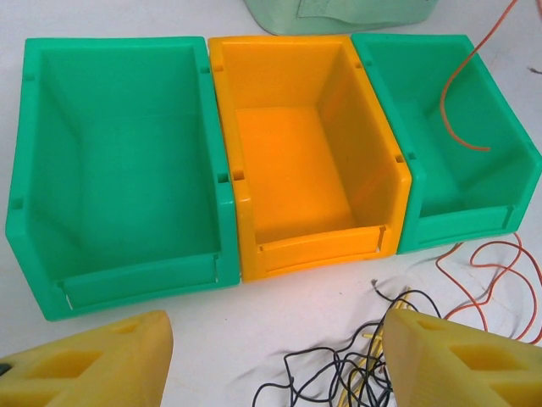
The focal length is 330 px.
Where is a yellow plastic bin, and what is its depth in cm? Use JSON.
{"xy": [318, 170], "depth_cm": 30.7}
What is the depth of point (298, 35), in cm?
37.7
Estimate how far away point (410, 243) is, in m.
0.252
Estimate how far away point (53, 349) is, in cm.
7.0
